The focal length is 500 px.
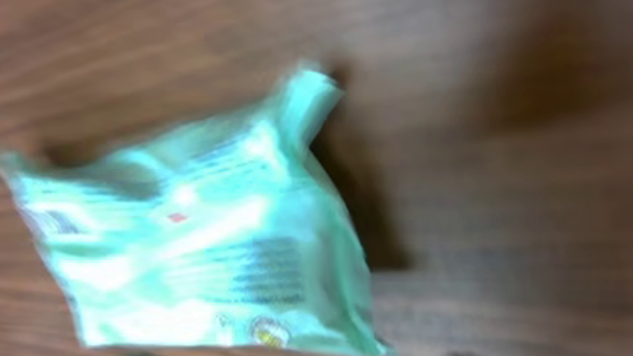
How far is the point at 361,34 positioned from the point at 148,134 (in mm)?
78

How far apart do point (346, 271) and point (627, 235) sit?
0.073 metres

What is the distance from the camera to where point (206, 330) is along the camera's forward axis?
0.476 feet

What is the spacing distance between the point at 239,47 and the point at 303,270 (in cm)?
6.6

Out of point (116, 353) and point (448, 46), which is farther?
point (116, 353)

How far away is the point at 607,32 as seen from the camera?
116mm

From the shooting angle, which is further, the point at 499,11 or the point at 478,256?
the point at 478,256

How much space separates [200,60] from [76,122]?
56 mm

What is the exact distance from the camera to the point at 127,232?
0.479ft

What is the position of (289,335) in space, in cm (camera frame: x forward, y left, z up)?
(13.5, 0.7, -4.4)

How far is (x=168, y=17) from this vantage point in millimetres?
146

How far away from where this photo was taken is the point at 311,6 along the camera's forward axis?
0.437 ft

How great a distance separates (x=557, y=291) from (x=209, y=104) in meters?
0.116

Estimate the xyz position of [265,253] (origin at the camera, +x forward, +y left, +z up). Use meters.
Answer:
(0.132, 0.014, -0.020)

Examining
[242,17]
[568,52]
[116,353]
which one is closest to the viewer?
[568,52]

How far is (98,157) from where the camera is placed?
0.172 meters

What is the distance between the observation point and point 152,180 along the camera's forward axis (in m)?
0.144

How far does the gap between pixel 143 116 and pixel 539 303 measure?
13.5cm

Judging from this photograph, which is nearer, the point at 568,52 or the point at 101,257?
the point at 568,52

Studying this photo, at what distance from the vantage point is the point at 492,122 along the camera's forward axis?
13.0 cm

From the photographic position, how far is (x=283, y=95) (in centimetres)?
13.8

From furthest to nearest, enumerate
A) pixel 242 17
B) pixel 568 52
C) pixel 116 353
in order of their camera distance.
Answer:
pixel 116 353 → pixel 242 17 → pixel 568 52

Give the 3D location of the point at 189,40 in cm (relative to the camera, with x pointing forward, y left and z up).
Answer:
(14.7, 3.8, 4.1)
